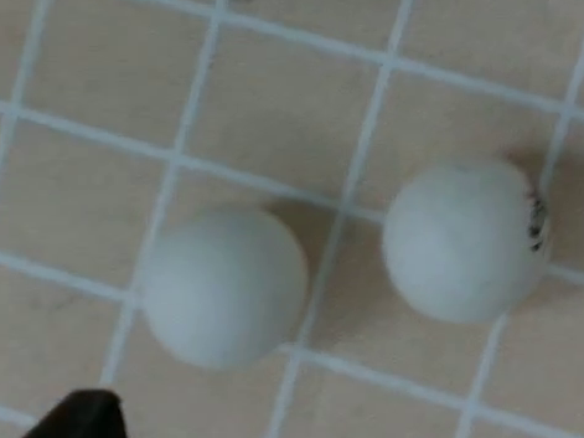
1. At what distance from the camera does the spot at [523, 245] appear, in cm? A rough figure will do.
about 25 cm
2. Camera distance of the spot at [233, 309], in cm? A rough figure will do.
about 26 cm
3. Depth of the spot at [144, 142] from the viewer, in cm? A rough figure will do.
about 30 cm
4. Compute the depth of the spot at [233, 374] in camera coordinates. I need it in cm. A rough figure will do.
about 30 cm
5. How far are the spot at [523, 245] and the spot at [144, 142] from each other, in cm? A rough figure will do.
about 11 cm
